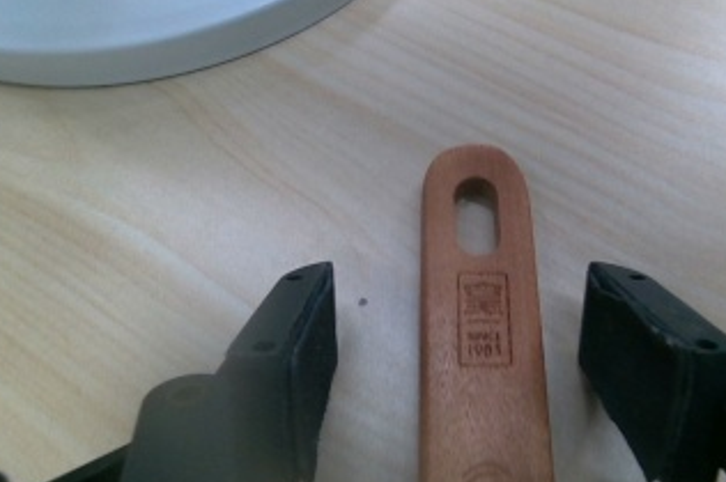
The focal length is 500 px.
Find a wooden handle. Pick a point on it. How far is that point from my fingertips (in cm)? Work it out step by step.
Where the fingertips would meet: pixel (454, 299), depth ≈ 11.2 cm
Wooden handle: pixel (481, 363), depth ≈ 10.0 cm
Forward = object depth - fingertip depth = 10.0 - 11.2 = -1.2 cm
Right of the fingertips ≈ 0.4 cm
Down from the fingertips ≈ 1.2 cm
Distance = √(forward² + right² + down²) = √((-1.2)² + 0.4² + 1.2²) = 1.7 cm
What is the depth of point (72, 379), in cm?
10.8
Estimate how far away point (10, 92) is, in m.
0.139
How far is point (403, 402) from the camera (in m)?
0.105
